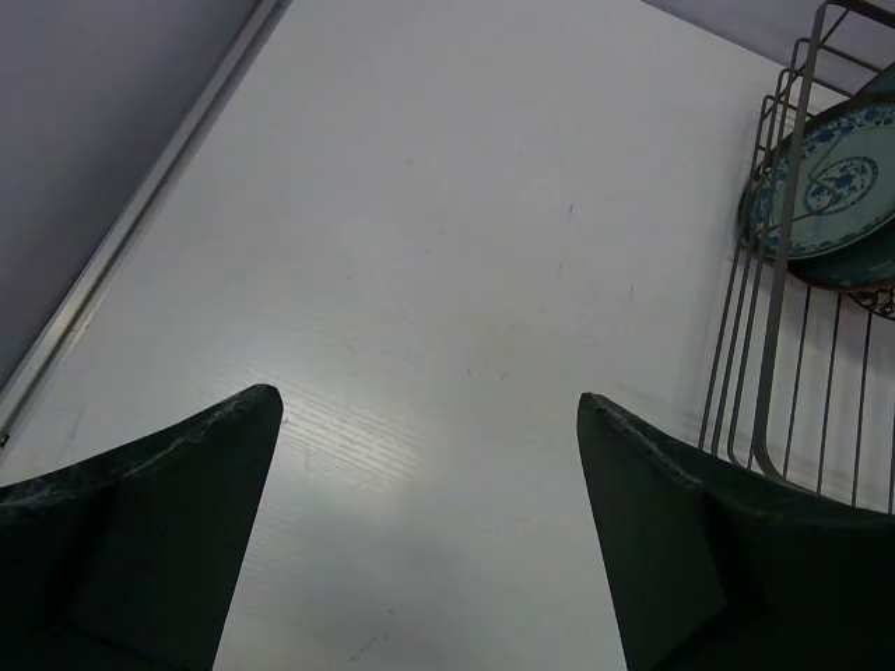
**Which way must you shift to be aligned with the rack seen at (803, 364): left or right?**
Right.

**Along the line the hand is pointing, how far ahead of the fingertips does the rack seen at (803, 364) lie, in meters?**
0.199 meters.

